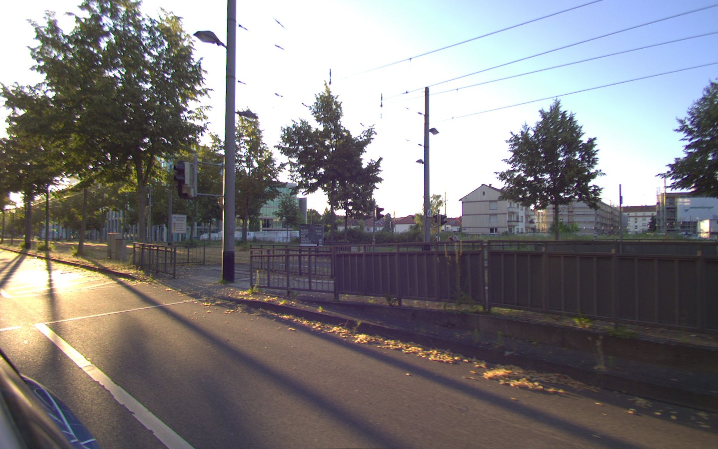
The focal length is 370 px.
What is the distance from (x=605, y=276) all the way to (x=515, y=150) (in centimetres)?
2347

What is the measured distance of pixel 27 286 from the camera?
36.4 feet

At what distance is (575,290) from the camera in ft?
14.1

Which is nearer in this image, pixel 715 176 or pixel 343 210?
pixel 715 176

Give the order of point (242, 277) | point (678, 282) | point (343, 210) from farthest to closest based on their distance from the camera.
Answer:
point (343, 210), point (242, 277), point (678, 282)

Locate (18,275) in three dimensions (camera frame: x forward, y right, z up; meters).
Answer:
(13.94, -12.50, -1.89)

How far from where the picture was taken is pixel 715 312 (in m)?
3.52

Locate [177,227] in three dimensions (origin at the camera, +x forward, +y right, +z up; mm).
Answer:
(60677, -28595, -719)

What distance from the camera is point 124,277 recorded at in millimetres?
12367

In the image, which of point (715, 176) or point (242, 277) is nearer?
point (242, 277)

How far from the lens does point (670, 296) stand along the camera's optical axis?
3734mm

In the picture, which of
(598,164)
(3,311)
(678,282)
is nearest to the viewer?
(678,282)

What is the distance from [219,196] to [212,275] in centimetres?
338

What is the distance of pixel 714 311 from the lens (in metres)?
3.52

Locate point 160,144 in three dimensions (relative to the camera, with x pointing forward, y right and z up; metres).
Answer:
(13.21, -6.83, 2.69)

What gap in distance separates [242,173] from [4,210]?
4056 centimetres

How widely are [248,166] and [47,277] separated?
722 inches

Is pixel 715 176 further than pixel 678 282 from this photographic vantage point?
Yes

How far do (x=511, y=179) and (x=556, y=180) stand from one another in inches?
111

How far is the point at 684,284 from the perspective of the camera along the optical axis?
3666 mm

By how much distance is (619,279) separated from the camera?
3981 millimetres

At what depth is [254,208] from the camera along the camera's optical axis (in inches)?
2030

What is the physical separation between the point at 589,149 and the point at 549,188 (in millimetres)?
3630
